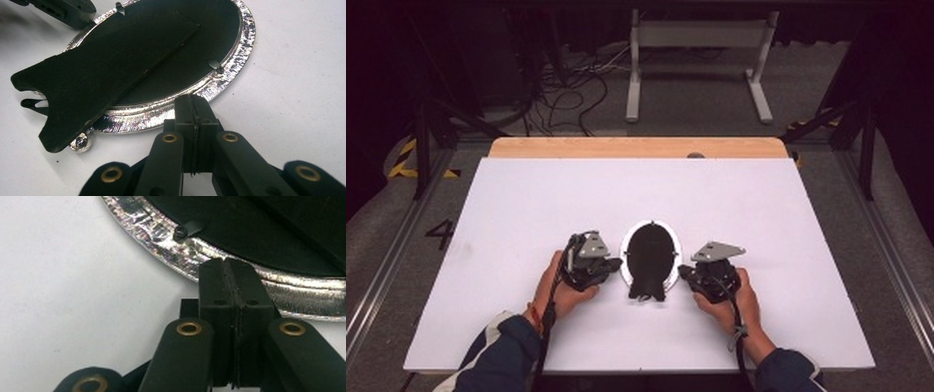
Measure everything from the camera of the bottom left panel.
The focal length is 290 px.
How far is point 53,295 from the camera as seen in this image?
0.120m

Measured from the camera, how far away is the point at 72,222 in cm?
13.7

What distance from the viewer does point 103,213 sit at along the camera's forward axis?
13.8 cm

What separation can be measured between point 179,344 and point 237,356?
2.0 cm

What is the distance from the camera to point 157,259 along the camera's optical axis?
0.124 m

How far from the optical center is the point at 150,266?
0.122 meters

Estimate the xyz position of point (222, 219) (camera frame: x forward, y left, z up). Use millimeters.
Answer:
(113, -19, 29)

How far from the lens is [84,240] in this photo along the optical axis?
5.17 inches

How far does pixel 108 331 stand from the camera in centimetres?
11.1

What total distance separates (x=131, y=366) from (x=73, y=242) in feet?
0.202

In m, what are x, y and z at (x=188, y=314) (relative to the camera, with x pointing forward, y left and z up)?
(0.084, -0.005, -0.006)

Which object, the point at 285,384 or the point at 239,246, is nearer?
the point at 285,384

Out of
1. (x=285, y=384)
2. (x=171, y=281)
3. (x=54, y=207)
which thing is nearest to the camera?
(x=285, y=384)

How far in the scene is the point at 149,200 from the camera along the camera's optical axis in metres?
0.128

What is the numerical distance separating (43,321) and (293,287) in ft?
0.301

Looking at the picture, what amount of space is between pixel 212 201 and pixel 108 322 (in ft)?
0.206

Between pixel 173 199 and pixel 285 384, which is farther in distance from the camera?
pixel 173 199

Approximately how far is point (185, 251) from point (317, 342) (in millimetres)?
62

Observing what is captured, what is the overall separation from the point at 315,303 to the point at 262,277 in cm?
2.0

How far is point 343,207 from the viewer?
4.32 inches

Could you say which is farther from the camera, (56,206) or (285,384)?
(56,206)

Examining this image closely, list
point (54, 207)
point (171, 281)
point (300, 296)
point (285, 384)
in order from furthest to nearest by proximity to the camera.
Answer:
1. point (54, 207)
2. point (171, 281)
3. point (300, 296)
4. point (285, 384)

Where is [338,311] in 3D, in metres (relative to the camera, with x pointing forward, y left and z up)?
(0.096, -0.057, -0.006)
